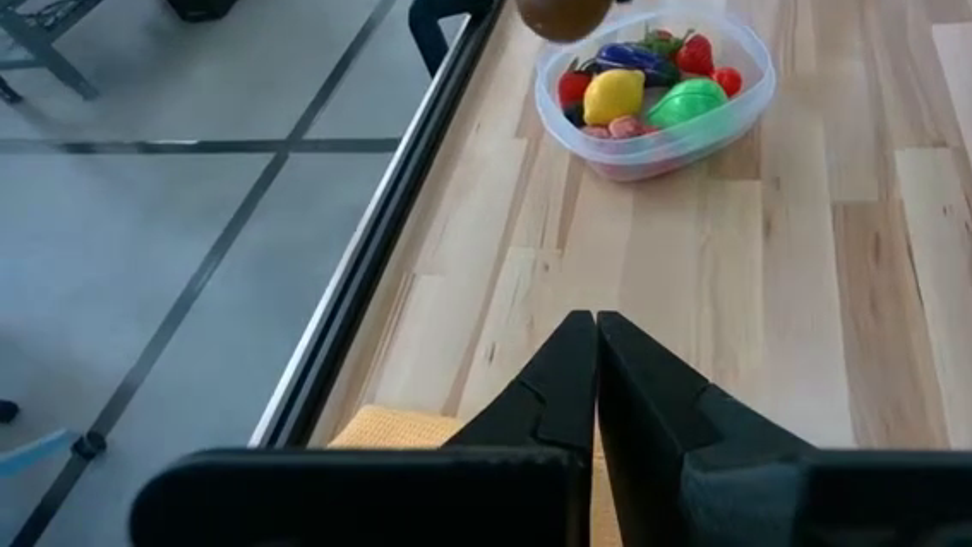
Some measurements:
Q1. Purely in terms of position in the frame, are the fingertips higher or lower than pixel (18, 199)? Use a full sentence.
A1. The fingertips are lower in the frame.

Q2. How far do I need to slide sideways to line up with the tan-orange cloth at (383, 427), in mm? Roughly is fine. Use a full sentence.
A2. To line the gripper up with the tan-orange cloth, it needs to move 114 millimeters to the left.

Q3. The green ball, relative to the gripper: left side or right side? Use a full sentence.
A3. The green ball lies to the gripper's right.

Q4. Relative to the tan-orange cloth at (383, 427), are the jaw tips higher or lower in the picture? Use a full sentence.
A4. In the picture, the jaw tips appear higher than the tan-orange cloth at (383, 427).

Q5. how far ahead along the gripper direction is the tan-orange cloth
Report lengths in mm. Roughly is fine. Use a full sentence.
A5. The gripper's remaining advance to be level with the tan-orange cloth is 181 millimeters.

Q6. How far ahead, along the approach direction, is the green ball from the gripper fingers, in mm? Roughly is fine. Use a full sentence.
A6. Along the tool axis, the green ball sits beyond the tool tip by 318 millimeters.

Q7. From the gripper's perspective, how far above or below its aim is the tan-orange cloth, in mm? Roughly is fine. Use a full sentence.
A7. In the gripper frame, the vertical correction needed to align with the tan-orange cloth is 164 millimeters down.

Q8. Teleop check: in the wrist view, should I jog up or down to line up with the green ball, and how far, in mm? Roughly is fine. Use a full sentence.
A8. On the wrist cam picture, the green ball is away from where the fingers aim, vertically, by 18 millimeters up.

